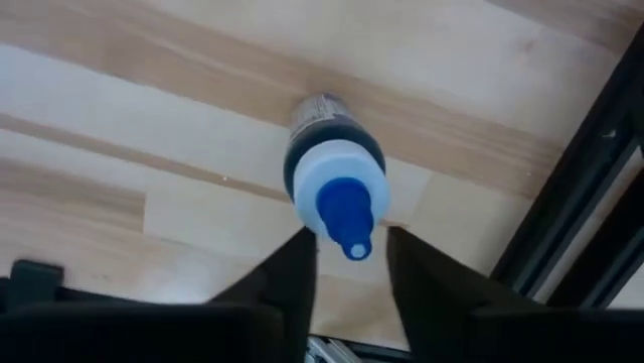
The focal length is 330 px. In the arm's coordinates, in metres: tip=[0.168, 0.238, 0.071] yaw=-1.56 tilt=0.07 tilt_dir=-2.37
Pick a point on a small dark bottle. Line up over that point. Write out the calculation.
Small dark bottle: at (332, 151)
Spot straight below the gripper: (334, 154)
Error right in the image ≈ -0.008 m
Error up in the image ≈ 0.031 m
Image right, in the arm's axes = (cos(yaw), sin(yaw)) = (cos(-1.56), sin(-1.56)) = (0.011, -1.000)
Image up, in the arm's axes = (-sin(yaw), cos(yaw)) = (1.000, 0.011)
Move = error right × image right + error up × image up = -0.008 × (0.011, -1.000) + 0.031 × (1.000, 0.011) = (0.031, 0.008) m
Goal = tip + move = (0.168, 0.238) + (0.031, 0.008) = (0.199, 0.246) m
Length of the move = √(0.031² + 0.008²) = 0.032 m
Lined up already (within 0.02 m)? 0.032 ≥ 0.02, so no
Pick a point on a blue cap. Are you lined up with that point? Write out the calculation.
Blue cap: at (346, 214)
Spot straight below the gripper: (334, 154)
Error right in the image ≈ -0.005 m, ignoring height (the point only appears right of the landing spot because of the viewpoint)
Error up in the image ≈ 0.020 m, ignoring height (the point only appears below the landing spot because of the viewpoint)
Image right, in the arm's axes = (cos(yaw), sin(yaw)) = (cos(-1.56), sin(-1.56)) = (0.011, -1.000)
Image up, in the arm's axes = (-sin(yaw), cos(yaw)) = (1.000, 0.011)
Move = error right × image right + error up × image up = -0.005 × (0.011, -1.000) + 0.020 × (1.000, 0.011) = (0.020, 0.005) m
Goal = tip + move = (0.168, 0.238) + (0.020, 0.005) = (0.188, 0.243) m
Length of the move = √(0.020² + 0.005²) = 0.021 m
Lined up (within 0.02 m)? 0.021 ≥ 0.02, so no
